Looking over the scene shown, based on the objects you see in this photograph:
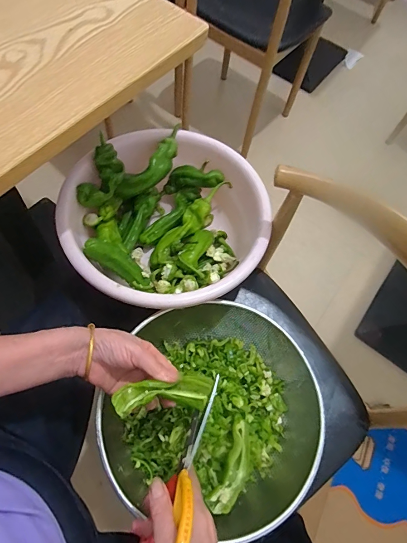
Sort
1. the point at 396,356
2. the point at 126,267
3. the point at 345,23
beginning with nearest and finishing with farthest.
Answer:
the point at 126,267
the point at 396,356
the point at 345,23

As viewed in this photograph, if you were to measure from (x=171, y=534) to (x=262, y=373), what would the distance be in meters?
0.303

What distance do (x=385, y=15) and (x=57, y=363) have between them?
1.984 meters

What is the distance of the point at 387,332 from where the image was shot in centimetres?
104.5

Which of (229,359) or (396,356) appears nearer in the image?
(229,359)

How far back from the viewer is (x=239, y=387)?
52.6 cm

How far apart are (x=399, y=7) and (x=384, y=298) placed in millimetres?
1386

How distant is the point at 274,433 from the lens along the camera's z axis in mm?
534

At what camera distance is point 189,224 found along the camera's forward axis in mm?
634

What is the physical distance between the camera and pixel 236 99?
1738mm

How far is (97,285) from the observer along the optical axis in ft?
1.620

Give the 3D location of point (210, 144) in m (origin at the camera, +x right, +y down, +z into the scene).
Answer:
(0.013, -0.231, 0.636)

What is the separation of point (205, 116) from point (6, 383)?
68.19 inches

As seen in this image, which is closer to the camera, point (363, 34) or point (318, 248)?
point (318, 248)

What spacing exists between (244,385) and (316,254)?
73.3 cm

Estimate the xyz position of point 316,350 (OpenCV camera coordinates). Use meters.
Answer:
(0.206, 0.143, 0.634)

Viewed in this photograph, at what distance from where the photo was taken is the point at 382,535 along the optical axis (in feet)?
2.774

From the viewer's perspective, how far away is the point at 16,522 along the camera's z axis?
0.306 m

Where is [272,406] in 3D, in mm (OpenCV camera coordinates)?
(107, 210, 542)

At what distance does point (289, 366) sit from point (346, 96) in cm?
145.6

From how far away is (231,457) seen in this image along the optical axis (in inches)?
18.90

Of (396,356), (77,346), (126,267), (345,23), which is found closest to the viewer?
(77,346)
